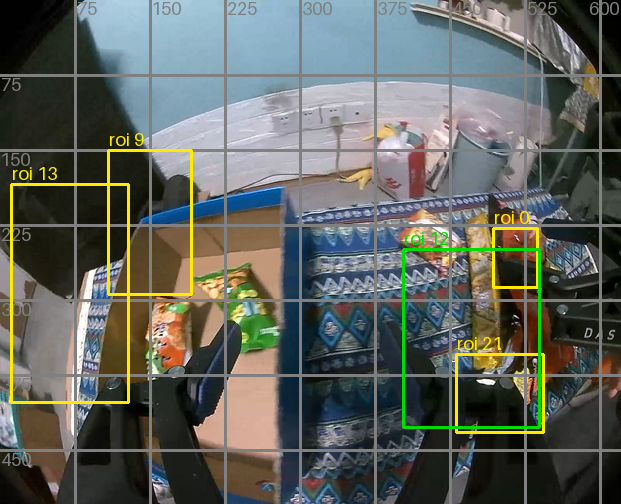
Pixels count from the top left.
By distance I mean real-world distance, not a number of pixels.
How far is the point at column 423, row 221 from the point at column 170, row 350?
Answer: about 36.7 centimeters
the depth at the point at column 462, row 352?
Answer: about 24.1 centimeters
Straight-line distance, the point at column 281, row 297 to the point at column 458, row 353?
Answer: about 23.6 centimeters
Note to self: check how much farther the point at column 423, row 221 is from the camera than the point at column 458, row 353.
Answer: about 5.4 centimeters
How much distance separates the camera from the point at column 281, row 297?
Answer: about 17.7 centimeters
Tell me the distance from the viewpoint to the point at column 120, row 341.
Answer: about 21.5 centimeters
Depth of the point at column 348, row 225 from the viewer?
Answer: about 34.1 centimeters
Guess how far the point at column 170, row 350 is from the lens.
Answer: about 23.9 centimeters
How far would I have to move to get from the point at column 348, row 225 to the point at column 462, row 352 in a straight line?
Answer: about 24.0 centimeters
